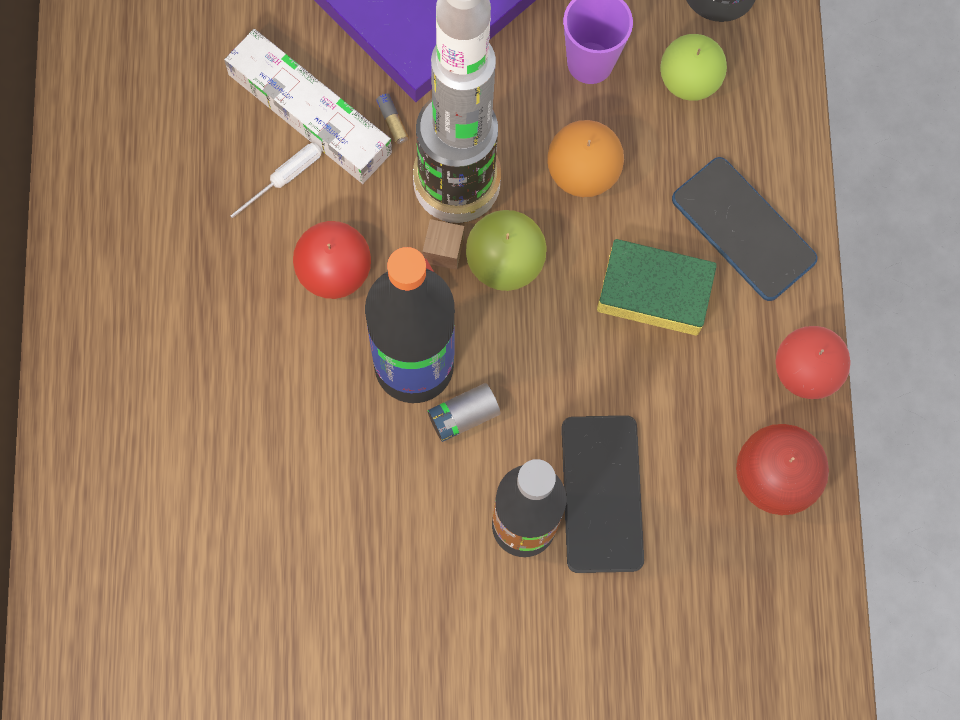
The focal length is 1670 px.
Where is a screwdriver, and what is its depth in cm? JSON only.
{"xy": [289, 170], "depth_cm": 162.4}
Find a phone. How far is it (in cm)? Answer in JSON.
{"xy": [602, 494], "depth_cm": 155.4}
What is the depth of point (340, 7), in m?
1.654
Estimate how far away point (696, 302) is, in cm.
157.7
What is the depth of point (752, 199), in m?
1.633
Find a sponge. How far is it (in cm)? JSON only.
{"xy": [657, 287], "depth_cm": 158.0}
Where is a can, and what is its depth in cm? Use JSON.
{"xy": [462, 105], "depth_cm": 139.8}
